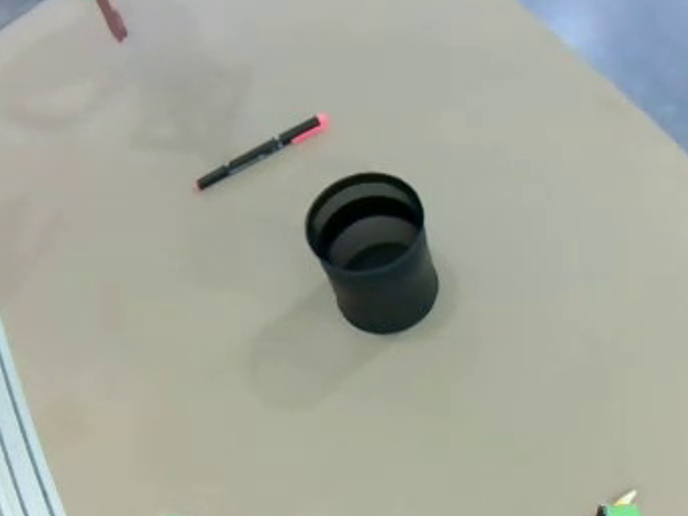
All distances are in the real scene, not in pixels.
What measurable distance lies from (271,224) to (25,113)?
0.377 metres

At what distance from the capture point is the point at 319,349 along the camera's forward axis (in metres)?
0.565

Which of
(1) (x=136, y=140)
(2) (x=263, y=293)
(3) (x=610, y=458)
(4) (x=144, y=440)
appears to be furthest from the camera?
(1) (x=136, y=140)

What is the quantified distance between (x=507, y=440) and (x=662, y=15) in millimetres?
1872

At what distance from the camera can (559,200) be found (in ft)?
1.928

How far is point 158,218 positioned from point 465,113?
29.7 centimetres

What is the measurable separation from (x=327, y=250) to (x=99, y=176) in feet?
0.979

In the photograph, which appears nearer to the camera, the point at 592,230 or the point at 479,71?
the point at 592,230

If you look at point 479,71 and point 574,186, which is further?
point 479,71

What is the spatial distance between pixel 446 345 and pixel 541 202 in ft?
0.491

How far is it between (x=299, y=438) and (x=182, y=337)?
0.138 metres

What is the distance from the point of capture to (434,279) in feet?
1.810

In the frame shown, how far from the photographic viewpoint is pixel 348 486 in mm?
506

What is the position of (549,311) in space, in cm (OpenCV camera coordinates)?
(15.6, 4.0, 54.1)

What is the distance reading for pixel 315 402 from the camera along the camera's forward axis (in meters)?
0.543

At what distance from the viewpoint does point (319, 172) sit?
0.653 metres

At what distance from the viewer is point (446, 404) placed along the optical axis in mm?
522

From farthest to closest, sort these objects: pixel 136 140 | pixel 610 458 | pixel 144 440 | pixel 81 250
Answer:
1. pixel 136 140
2. pixel 81 250
3. pixel 144 440
4. pixel 610 458

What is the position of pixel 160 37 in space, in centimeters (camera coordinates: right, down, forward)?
(-21.3, -25.7, 80.5)

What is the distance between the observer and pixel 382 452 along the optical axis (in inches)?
20.21

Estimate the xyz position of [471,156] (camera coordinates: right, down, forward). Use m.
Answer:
(0.110, -0.090, 0.629)

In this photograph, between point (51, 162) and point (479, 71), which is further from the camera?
point (51, 162)

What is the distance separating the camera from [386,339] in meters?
0.558
